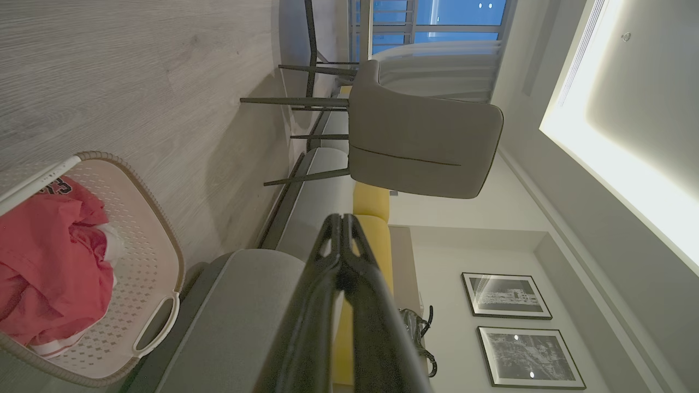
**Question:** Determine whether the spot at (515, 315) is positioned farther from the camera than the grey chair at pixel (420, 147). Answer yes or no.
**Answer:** Yes

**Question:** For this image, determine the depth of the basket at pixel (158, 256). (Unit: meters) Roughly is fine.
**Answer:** 0.5 m

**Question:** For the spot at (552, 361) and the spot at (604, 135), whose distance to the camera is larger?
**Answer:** The spot at (604, 135)

